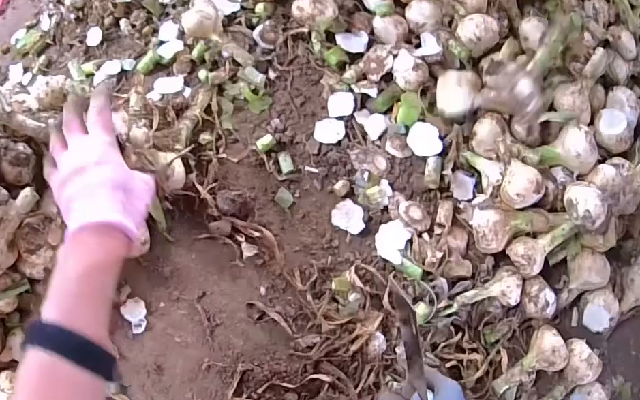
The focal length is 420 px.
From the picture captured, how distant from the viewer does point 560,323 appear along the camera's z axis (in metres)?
0.453

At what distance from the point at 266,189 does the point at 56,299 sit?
0.287 m

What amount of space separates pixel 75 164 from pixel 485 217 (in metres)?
0.405

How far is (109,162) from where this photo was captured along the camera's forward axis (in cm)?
30.4

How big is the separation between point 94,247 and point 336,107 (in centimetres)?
33.9

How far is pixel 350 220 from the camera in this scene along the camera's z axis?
0.478 m

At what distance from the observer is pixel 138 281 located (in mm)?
452

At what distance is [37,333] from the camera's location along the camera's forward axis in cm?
22.6

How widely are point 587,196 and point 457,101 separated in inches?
6.86

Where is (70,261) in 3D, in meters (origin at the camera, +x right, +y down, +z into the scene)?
(-0.179, 0.041, 0.261)

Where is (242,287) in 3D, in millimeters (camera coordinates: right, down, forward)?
(-87, 99, 460)

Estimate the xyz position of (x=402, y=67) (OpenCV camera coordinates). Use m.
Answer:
(0.107, -0.169, 0.506)

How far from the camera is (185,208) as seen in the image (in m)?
0.484

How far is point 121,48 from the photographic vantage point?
0.551 m

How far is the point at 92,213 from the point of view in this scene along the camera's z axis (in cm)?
28.9

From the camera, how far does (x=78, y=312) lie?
24.6 cm
